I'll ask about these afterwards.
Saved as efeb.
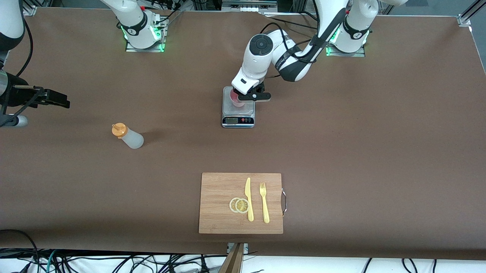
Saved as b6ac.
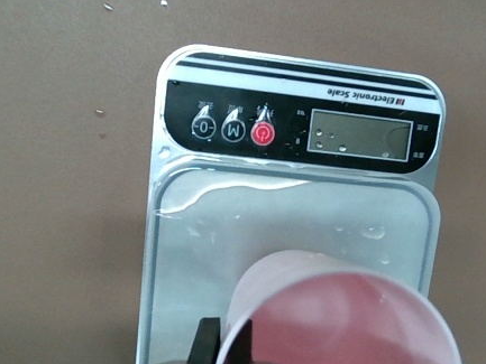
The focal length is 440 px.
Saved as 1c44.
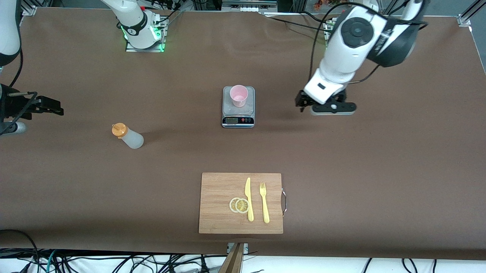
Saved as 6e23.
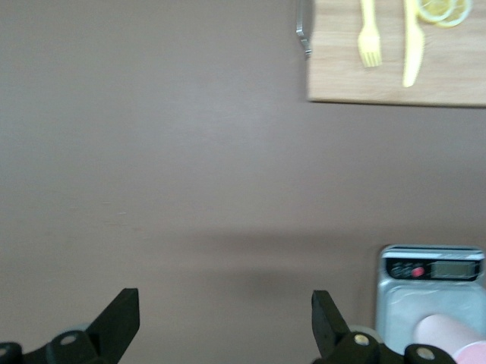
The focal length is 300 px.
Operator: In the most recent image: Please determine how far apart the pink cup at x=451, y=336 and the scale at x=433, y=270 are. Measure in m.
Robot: About 0.088 metres.
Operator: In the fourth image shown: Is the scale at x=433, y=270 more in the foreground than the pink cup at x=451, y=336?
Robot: No.
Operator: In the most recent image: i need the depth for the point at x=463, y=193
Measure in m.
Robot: About 0.424 metres.
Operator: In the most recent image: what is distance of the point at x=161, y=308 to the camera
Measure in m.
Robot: About 0.440 metres.
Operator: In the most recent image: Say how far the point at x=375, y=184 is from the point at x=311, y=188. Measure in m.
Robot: About 0.093 metres.
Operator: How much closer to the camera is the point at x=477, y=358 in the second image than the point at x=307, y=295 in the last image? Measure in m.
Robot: 0.168 metres.
